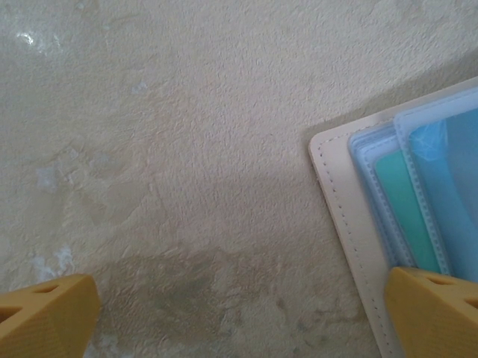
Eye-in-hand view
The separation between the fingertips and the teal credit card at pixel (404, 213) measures 5.7 centimetres.
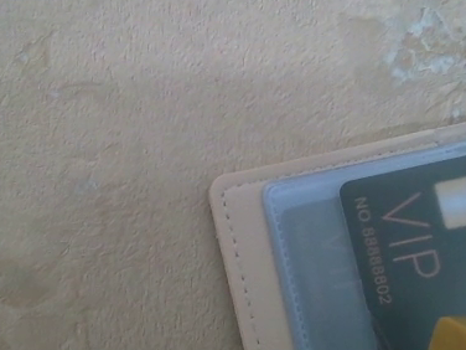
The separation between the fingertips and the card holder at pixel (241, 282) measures 2.9 centimetres.
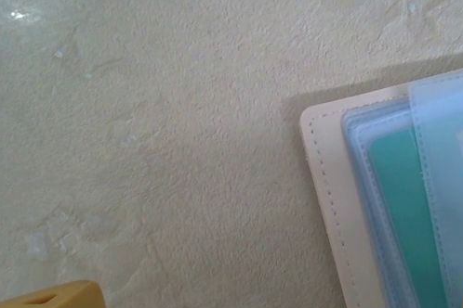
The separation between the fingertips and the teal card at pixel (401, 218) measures 4.6 centimetres.
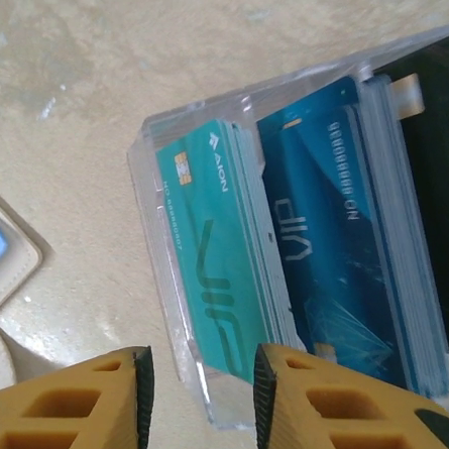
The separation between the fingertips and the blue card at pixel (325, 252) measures 5.0 centimetres.
